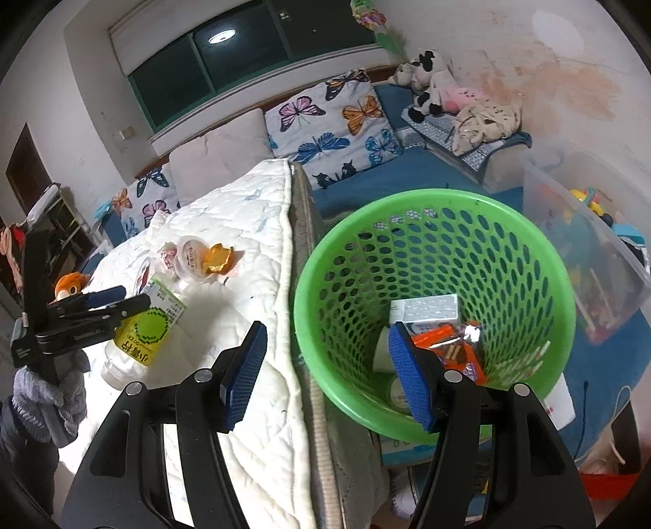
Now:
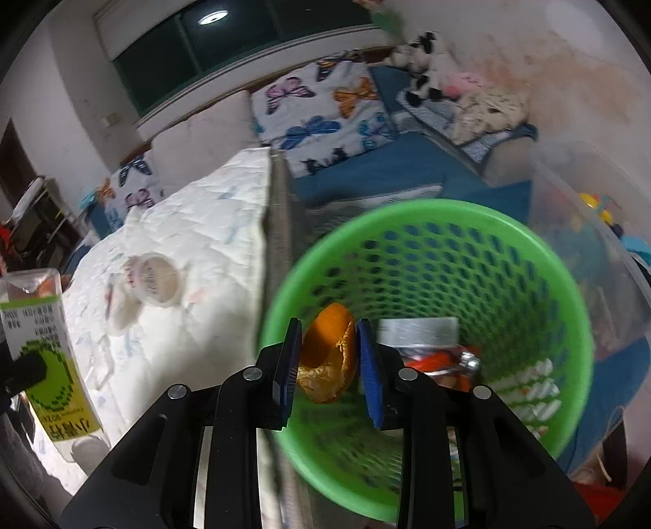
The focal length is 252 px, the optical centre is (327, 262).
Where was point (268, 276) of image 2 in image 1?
[296, 253]
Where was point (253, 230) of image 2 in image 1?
[281, 220]
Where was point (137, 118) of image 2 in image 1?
[151, 133]
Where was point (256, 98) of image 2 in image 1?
[269, 116]
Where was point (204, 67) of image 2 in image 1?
[217, 85]
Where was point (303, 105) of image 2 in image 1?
[314, 123]
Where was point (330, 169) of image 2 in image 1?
[340, 183]
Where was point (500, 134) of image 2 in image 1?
[495, 143]
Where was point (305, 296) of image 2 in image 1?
[330, 261]
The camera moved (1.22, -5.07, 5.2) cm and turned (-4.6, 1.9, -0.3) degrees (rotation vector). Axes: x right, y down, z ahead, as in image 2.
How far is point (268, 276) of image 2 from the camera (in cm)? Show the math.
In image 1: (296, 253)
Lens distortion: small
With the camera's turn undone = (296, 253) rotated by (4.6, -1.9, 0.3) degrees = (287, 232)
Parallax in y = 232 − 276 = -44 px
Pixels from centre = 232 − 262 = -30 px
Depth = (focal length × move down − pixels from centre × move ahead) ÷ parallax = (252 × (-5.07) − (-30) × 5.2) ÷ (-44) = (-1277.64 − (-156)) ÷ (-44) = -1121.64 ÷ (-44) = 25.5 cm
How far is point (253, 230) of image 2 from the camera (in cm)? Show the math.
In image 1: (281, 220)
Lens distortion: small
With the camera's turn undone = (281, 220) rotated by (4.6, -1.9, 0.3) degrees = (272, 198)
Parallax in y = 198 − 230 = -32 px
Pixels from centre = 198 − 262 = -64 px
Depth = (focal length × move down − pixels from centre × move ahead) ÷ parallax = (252 × (-5.07) − (-64) × 5.2) ÷ (-32) = (-1277.64 − (-332.8)) ÷ (-32) = -944.84 ÷ (-32) = 29.5 cm
